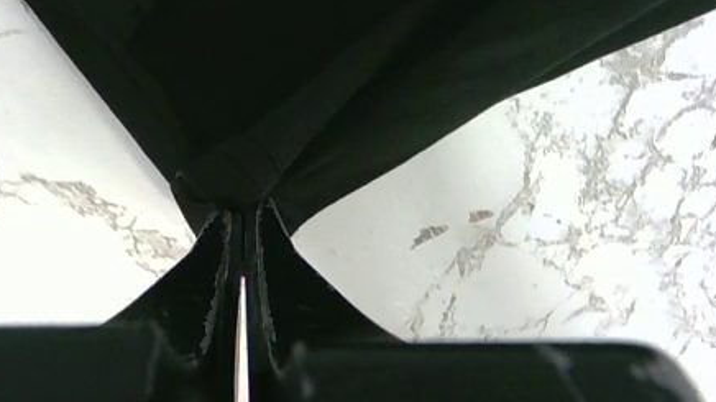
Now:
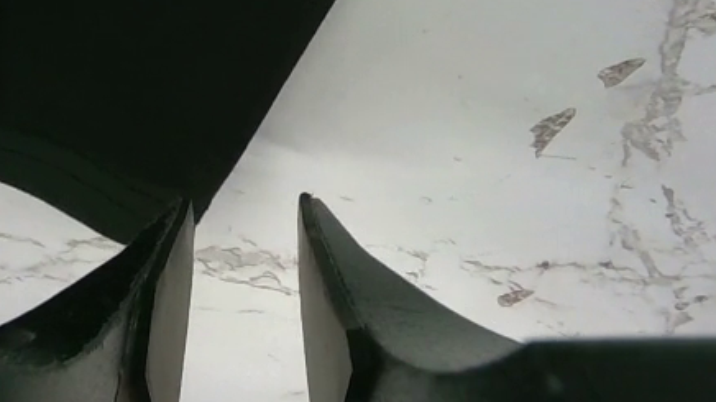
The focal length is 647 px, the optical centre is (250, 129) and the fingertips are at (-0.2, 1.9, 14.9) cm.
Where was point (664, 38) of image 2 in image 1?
[507, 206]
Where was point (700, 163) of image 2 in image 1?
[477, 286]
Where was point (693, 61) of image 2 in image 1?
[510, 225]
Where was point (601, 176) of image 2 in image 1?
[432, 275]
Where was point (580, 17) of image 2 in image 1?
[484, 176]
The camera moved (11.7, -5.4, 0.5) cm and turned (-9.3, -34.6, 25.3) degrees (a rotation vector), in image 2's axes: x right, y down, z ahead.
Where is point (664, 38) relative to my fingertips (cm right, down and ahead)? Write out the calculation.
Same point in image 1: (507, 206)
Lens distortion: small
Without the rotation = (507, 206) rotated by (9.3, 34.6, -25.3) degrees = (1197, -211)
Disparity in x = 1197 - 664 = 533 px
Pixels from centre = 1197 - 250 = 947 px
Depth = (focal length × move right - pixels from centre × move ahead) / disparity = (647 × 11.7 - 947 × 0.5) / 533 = (7569.9 - 473.5) / 533 = 7096.4 / 533 = 13.3 cm
Right of the camera = (x - centre x) × depth / focal length = (664 - 250) × 13.3 / 647 = 8.5 cm
Down from the camera = (y - centre y) × depth / focal length = (38 - 129) × 13.3 / 647 = -1.9 cm
From the fingertips = (right, down, depth) - fingertips = (8.5, -1.9, 13.3) - (-0.2, 1.9, 14.9) = (8.7, -3.8, -1.6) cm
Would the fingertips close on that exact spot? no
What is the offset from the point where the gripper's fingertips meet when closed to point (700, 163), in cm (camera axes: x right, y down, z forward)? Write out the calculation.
Same point in image 1: (477, 286)
Lens distortion: small
Without the rotation = (477, 286) rotated by (9.3, 34.6, -25.3) degrees = (1174, -61)
Disparity in x = 1174 - 700 = 474 px
Pixels from centre = 1174 - 250 = 924 px
Depth = (focal length × move right - pixels from centre × move ahead) / disparity = (647 × 11.7 - 924 × 0.5) / 474 = (7569.9 - 462) / 474 = 7107.9 / 474 = 15.0 cm
Right of the camera ≈ 10.6 cm
Down from the camera ≈ 0.8 cm
From the fingertips = (right, down, depth) - fingertips = (10.6, 0.8, 15.0) - (-0.2, 1.9, 14.9) = (10.8, -1.1, 0.1) cm
Would the fingertips close on that exact spot? no
